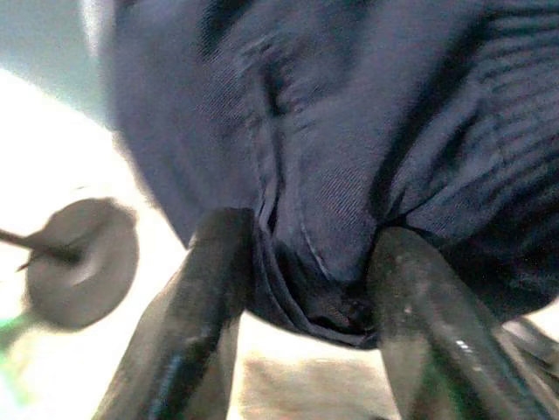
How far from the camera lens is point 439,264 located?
0.070m

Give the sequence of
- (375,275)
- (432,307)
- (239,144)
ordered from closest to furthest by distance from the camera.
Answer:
(432,307), (375,275), (239,144)

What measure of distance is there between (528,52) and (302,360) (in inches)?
25.01

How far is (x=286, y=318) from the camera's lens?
100 mm

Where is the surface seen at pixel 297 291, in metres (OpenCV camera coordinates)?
(0.005, 0.022, 0.094)

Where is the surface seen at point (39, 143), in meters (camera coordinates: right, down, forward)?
(-0.639, -0.171, 0.939)

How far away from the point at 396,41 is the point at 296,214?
0.049 metres

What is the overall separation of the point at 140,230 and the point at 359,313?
0.795 meters

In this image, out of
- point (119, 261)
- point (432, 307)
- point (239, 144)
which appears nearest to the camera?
point (432, 307)

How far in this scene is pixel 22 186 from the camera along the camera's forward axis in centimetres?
90.6

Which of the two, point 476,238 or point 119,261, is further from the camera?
point 119,261

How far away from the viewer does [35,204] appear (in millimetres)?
883

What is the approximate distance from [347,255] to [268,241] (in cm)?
2.1

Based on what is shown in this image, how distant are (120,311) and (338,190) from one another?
80.6 centimetres

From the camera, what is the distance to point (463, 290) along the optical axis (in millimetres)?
63

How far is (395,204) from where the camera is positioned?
0.088 m

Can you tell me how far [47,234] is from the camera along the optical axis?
82.5 cm

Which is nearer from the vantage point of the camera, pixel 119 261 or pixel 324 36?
pixel 324 36

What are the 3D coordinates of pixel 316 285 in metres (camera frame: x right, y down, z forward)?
(0.009, 0.020, 0.092)

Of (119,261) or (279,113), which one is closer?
(279,113)

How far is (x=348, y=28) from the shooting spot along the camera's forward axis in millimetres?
92

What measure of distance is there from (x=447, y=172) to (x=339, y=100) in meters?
0.034

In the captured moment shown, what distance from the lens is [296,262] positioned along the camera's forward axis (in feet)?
0.300
